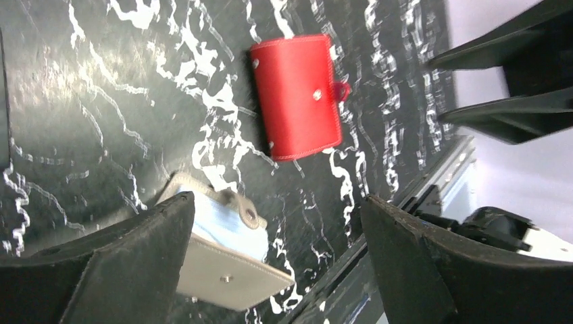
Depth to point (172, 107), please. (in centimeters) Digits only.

22.4

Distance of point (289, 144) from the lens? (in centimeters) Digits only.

26.1

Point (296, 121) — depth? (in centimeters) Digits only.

26.0

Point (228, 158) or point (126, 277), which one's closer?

point (126, 277)

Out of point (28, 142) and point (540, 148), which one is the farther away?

point (540, 148)

